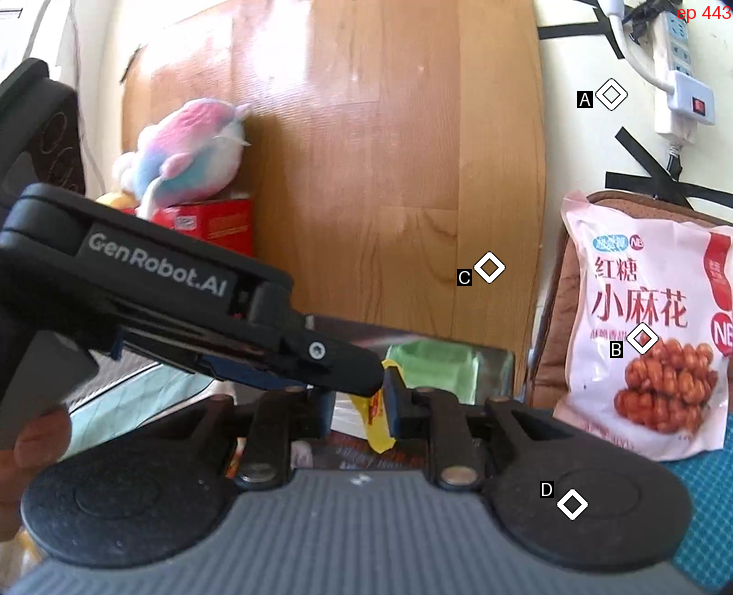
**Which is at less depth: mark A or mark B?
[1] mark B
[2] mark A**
[1] mark B

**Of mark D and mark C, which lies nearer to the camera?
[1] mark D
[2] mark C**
[1] mark D

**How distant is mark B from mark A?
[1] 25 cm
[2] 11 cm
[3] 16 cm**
[1] 25 cm

